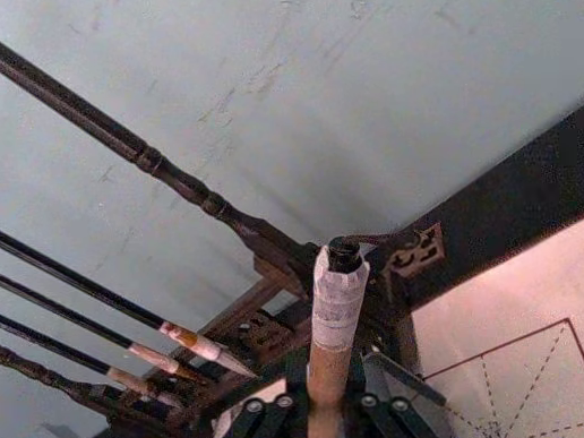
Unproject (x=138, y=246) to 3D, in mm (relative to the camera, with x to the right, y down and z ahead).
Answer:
(-151, 27, 443)

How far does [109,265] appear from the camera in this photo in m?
0.469

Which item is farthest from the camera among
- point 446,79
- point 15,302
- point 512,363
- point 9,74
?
point 15,302

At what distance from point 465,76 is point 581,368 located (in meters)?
0.190

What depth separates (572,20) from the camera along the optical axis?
26.5cm

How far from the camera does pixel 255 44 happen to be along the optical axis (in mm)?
297

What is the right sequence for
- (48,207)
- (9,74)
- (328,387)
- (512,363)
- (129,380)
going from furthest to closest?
(48,207) > (129,380) > (512,363) > (9,74) > (328,387)

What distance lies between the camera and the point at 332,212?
38.7cm

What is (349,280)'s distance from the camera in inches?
4.57

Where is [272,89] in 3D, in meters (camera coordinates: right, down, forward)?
(-0.014, -0.092, 0.317)

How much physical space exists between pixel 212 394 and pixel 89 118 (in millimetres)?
241

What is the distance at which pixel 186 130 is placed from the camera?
34.8cm

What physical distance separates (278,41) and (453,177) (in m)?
0.169

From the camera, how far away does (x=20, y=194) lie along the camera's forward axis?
41.4 cm

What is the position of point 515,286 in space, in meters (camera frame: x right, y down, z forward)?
(0.129, 0.039, 0.253)

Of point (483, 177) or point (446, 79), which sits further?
point (483, 177)

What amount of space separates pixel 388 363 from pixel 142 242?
294 mm

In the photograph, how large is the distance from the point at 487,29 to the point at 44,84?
0.826 ft

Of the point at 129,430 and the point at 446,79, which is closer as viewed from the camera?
the point at 446,79

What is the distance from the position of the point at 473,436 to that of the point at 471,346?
0.163 feet

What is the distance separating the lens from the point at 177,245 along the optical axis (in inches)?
17.20

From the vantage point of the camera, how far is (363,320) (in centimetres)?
27.1
